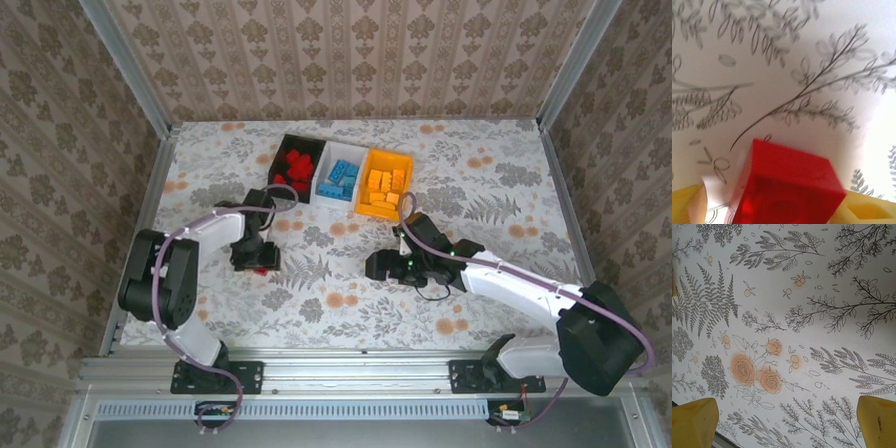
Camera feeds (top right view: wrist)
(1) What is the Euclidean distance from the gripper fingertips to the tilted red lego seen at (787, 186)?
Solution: 0.035 meters
